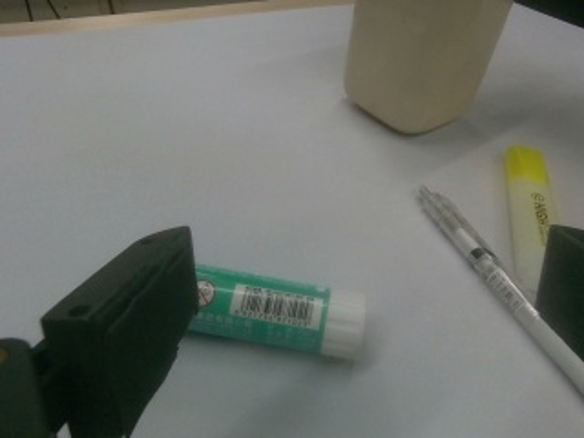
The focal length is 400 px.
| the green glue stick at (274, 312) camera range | 143 mm |
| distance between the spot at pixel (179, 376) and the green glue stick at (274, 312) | 44 mm |
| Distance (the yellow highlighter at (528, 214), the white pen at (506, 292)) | 56 mm |
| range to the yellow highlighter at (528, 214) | 203 mm |
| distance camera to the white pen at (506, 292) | 173 mm |
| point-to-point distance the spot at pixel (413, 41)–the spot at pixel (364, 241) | 123 mm |
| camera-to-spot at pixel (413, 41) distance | 225 mm |
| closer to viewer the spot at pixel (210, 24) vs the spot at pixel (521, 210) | the spot at pixel (521, 210) |
